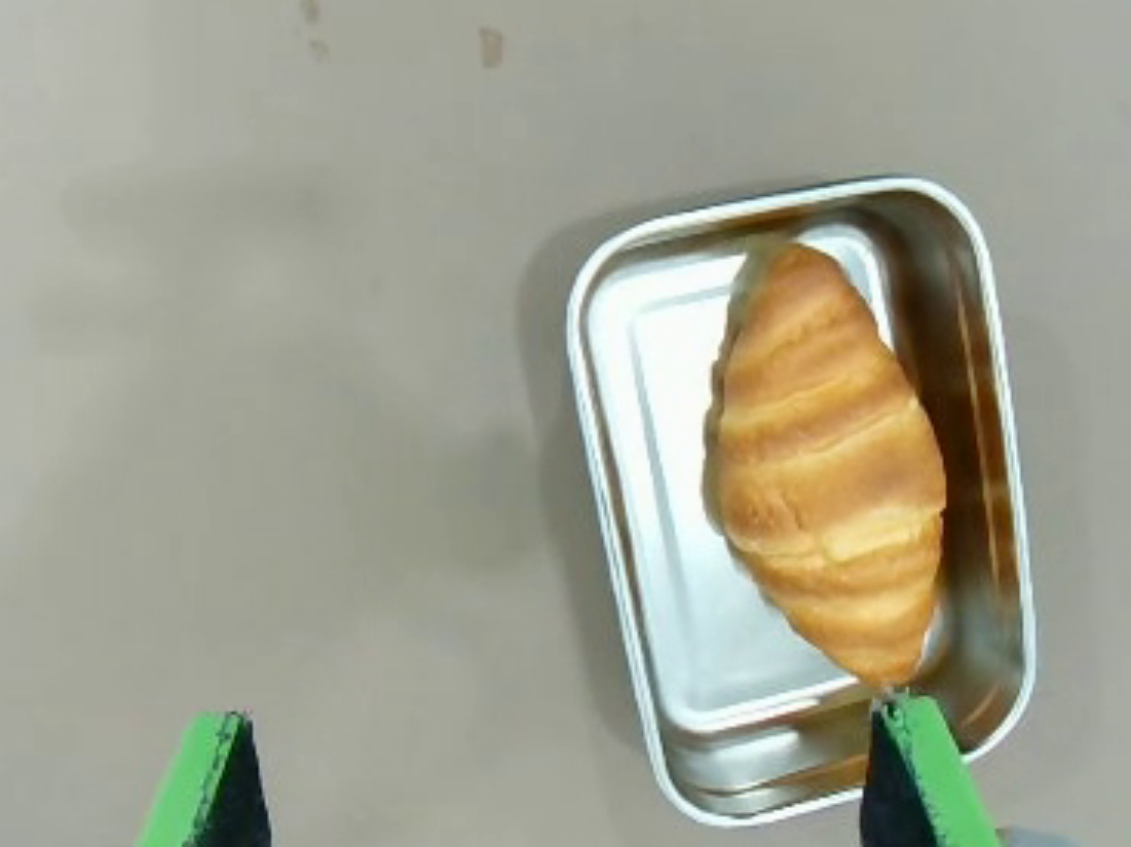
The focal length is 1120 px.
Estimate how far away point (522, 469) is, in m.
0.36
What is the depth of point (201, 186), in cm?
34.0
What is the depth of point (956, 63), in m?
0.35
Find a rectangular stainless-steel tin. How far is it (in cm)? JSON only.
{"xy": [756, 725], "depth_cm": 37.7}
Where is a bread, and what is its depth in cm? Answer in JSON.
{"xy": [830, 469], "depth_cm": 32.0}
